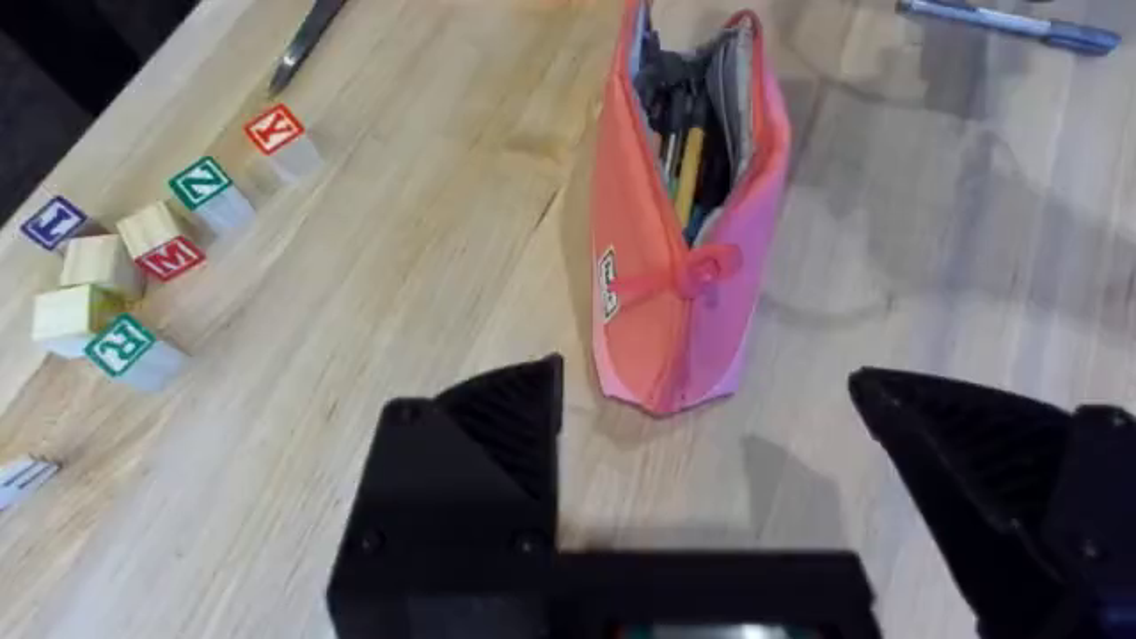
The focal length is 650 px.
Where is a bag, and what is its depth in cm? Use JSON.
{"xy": [677, 283], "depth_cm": 28.2}
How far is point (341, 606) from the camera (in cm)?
9.8
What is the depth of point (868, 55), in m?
0.446
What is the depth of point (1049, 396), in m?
0.353
